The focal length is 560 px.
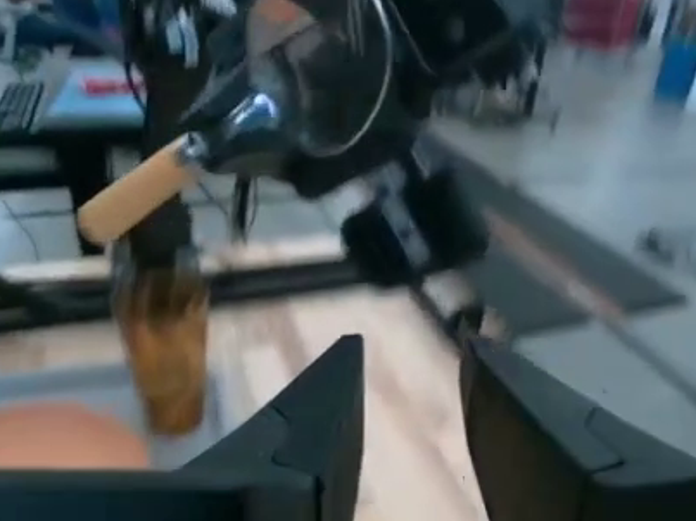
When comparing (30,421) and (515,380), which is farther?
(30,421)

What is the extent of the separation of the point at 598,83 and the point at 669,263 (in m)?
3.16

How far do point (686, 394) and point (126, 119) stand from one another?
7.013ft

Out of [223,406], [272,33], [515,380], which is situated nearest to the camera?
[515,380]

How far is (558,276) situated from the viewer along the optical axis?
284.1 centimetres

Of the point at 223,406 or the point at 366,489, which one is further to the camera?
the point at 223,406

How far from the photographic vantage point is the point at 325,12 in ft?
0.68

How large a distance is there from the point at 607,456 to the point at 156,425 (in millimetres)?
604

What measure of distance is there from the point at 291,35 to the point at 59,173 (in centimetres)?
116.7

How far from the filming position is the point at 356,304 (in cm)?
88.8

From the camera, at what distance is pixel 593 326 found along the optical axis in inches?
96.68

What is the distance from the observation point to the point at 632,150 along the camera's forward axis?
15.057ft

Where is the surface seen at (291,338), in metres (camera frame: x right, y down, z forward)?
(-0.080, 0.111, 0.792)

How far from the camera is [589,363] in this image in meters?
2.21

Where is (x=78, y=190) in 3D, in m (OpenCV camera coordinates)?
(-0.586, -0.152, 1.231)

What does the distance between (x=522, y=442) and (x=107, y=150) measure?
129.3cm

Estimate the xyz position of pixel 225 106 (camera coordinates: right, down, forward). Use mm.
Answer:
(-44, -56, 204)

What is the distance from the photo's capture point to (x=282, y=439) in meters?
0.07

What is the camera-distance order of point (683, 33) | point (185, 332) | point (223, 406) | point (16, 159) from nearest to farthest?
1. point (185, 332)
2. point (223, 406)
3. point (16, 159)
4. point (683, 33)

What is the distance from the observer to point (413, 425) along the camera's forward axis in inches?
25.81

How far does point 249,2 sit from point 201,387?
1.482 feet

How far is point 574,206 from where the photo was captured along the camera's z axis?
144.13 inches
